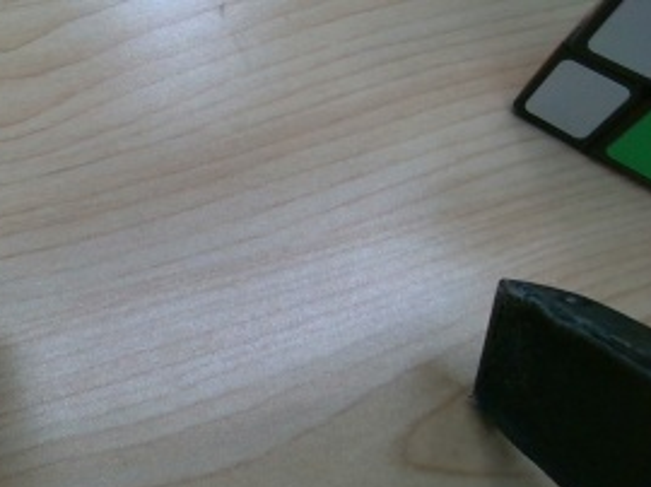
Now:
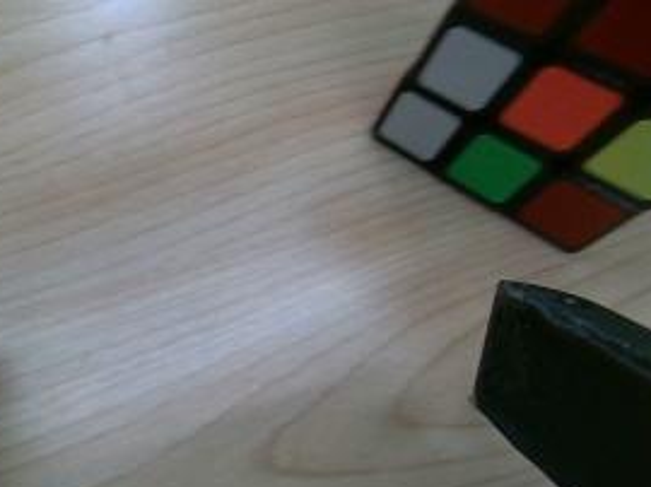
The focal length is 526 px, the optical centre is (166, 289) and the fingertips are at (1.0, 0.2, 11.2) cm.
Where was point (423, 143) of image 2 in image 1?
[578, 118]
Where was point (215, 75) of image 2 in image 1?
[338, 46]
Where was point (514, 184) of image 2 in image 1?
out of view
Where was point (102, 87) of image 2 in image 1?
[219, 59]
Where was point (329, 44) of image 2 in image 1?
[463, 12]
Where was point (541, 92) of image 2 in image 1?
out of view
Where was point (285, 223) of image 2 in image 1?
[417, 203]
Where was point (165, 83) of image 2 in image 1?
[283, 54]
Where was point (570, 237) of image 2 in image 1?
out of view
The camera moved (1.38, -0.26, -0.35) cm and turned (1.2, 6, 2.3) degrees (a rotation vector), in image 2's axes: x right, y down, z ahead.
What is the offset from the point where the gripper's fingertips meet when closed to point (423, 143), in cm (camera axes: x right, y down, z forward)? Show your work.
Same point in image 1: (578, 118)
Lens distortion: small
Corrected for the turn = (578, 118) rotated by (-1.2, -6, -2.3) degrees = (487, 128)
Parallax in x = 487 - 423 = 64 px
Pixels from centre = 487 - 166 = 321 px
Depth = (focal length × move right - pixels from centre × move ahead) / parallax = (526 × 1.38 - 321 × (-0.35)) / 64 = (725.88 - (-112.35)) / 64 = 838.23 / 64 = 13.1 cm
Right of the camera = (x - centre x) × depth / focal length = (423 - 166) × 13.1 / 526 = 6.4 cm
Down from the camera = (y - centre y) × depth / focal length = (143 - 289) × 13.1 / 526 = -3.6 cm
Offset = (right, down, depth) - fingertips = (6.4, -3.6, 13.1) - (1.0, 0.2, 11.2) = (5.4, -3.8, 1.9) cm
Would closing now pinch that exact spot? no
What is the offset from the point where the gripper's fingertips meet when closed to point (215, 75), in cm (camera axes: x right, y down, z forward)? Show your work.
Same point in image 1: (338, 46)
Lens distortion: small
Corrected for the turn = (338, 46) rotated by (-1.2, -6, -2.3) degrees = (268, 60)
Parallax in x = 268 - 215 = 53 px
Pixels from centre = 268 - 166 = 102 px
Depth = (focal length × move right - pixels from centre × move ahead) / parallax = (526 × 1.38 - 102 × (-0.35)) / 53 = (725.88 - (-35.7)) / 53 = 761.58 / 53 = 14.4 cm
Right of the camera = (x - centre x) × depth / focal length = (215 - 166) × 14.4 / 526 = 1.3 cm
Down from the camera = (y - centre y) × depth / focal length = (75 - 289) × 14.4 / 526 = -5.9 cm
Offset = (right, down, depth) - fingertips = (1.3, -5.9, 14.4) - (1.0, 0.2, 11.2) = (0.3, -6.1, 3.2) cm
Would closing now pinch that exact spot? no
